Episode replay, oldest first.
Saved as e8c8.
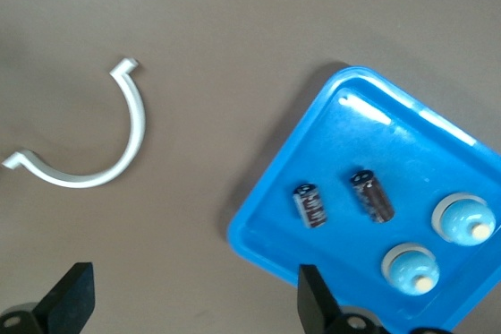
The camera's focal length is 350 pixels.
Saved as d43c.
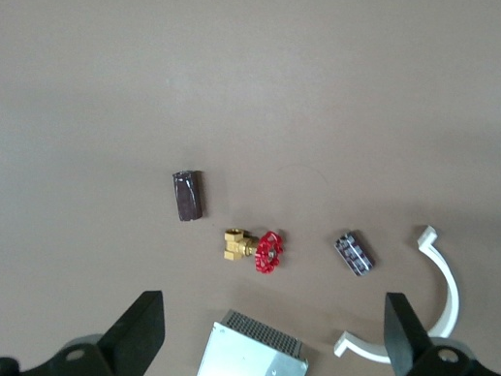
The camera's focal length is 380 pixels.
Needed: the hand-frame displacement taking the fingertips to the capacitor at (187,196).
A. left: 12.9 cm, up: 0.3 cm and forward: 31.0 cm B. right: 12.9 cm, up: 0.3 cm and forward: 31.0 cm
A.
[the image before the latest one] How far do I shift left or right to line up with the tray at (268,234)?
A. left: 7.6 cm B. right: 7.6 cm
B.
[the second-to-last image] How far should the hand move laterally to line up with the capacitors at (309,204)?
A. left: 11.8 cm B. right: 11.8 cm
B.
